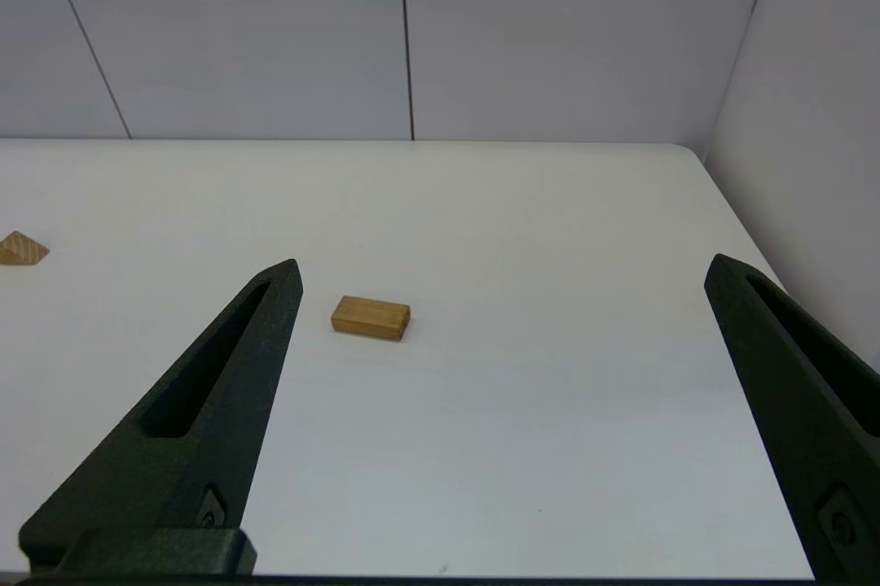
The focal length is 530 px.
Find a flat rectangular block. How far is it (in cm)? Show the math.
Location: (370, 317)
Edge pixels: (333, 312), (407, 324)
Apparent span = sqrt((407 - 333)**2 + (324 - 312)**2) = 75 px
Actual span ~ 6.0 cm
Distance = focal length * actual span / apparent span = 530 * 6.0 / 75 = 42.4 cm
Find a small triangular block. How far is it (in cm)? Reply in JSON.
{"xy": [19, 250], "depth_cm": 49.7}
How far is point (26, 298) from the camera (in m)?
0.46
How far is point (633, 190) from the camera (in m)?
0.59
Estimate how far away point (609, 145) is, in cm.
68.1
